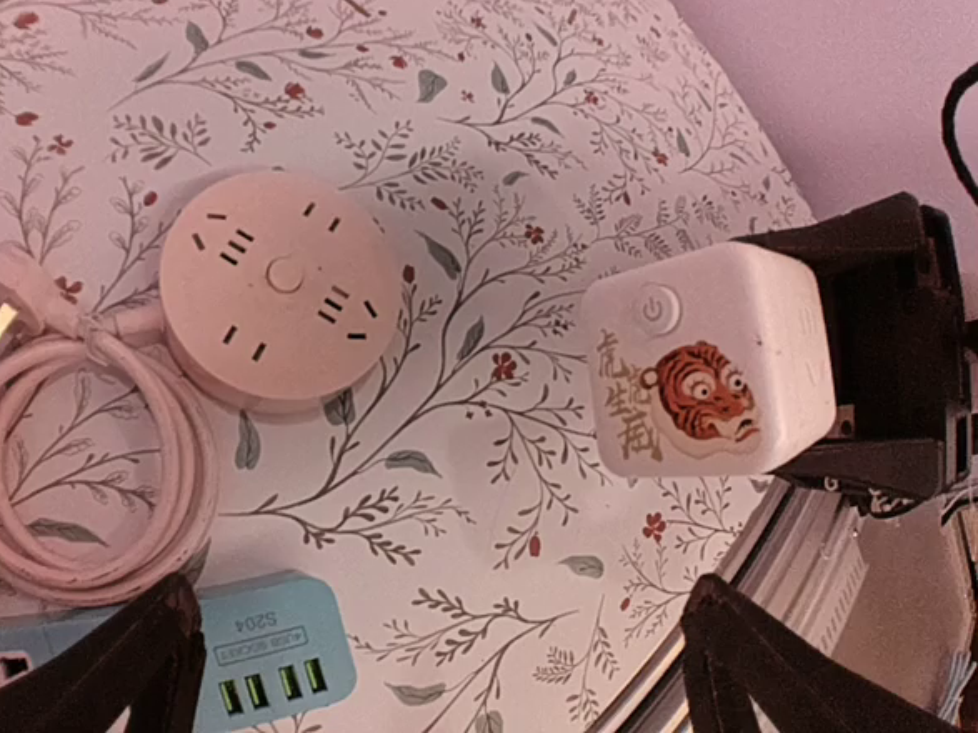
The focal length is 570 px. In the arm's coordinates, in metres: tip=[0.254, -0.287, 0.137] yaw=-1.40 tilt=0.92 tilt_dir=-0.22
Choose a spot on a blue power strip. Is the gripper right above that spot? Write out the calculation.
Blue power strip: pixel (280, 657)
Where the gripper would land: (302, 580)
Gap right in the picture ≈ -0.007 m
Gap up in the picture ≈ -0.028 m
Picture right, in the arm's axes = (cos(yaw), sin(yaw)) = (cos(-1.40), sin(-1.40)) = (0.170, -0.985)
Picture up, in the arm's axes = (-sin(yaw), cos(yaw)) = (0.985, 0.170)
Move = gap right · picture right + gap up · picture up = -0.007 · (0.170, -0.985) + (-0.028) · (0.985, 0.170) = (-0.029, 0.002) m
New position = tip + move = (0.254, -0.287) + (-0.029, 0.002) = (0.225, -0.285) m
Distance to move = √((-0.029)² + 0.002²) = 0.029 m
Lined up (within 0.02 m)? 0.029 ≥ 0.02, so no
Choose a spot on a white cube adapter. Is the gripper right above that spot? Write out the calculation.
White cube adapter: pixel (708, 350)
Where the gripper would land: (302, 580)
Gap right in the picture ≈ 0.062 m
Gap up in the picture ≈ 0.056 m
Picture right, in the arm's axes = (cos(yaw), sin(yaw)) = (cos(-1.40), sin(-1.40)) = (0.170, -0.985)
Picture up, in the arm's axes = (-sin(yaw), cos(yaw)) = (0.985, 0.170)
Move = gap right · picture right + gap up · picture up = 0.062 · (0.170, -0.985) + 0.056 · (0.985, 0.170) = (0.066, -0.052) m
New position = tip + move = (0.254, -0.287) + (0.066, -0.052) = (0.320, -0.339) m
Distance to move = √(0.066² + (-0.052)²) = 0.084 m
Lined up (within 0.02 m)? 0.084 ≥ 0.02, so no
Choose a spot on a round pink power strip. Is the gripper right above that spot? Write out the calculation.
Round pink power strip: pixel (280, 275)
Where the gripper would land: (302, 580)
Gap right in the picture ≈ -0.017 m
Gap up in the picture ≈ 0.114 m
Picture right, in the arm's axes = (cos(yaw), sin(yaw)) = (cos(-1.40), sin(-1.40)) = (0.170, -0.985)
Picture up, in the arm's axes = (-sin(yaw), cos(yaw)) = (0.985, 0.170)
Move = gap right · picture right + gap up · picture up = -0.017 · (0.170, -0.985) + 0.114 · (0.985, 0.170) = (0.109, 0.036) m
New position = tip + move = (0.254, -0.287) + (0.109, 0.036) = (0.363, -0.251) m
Distance to move = √(0.109² + 0.036²) = 0.115 m
Lined up (within 0.02 m)? 0.115 ≥ 0.02, so no
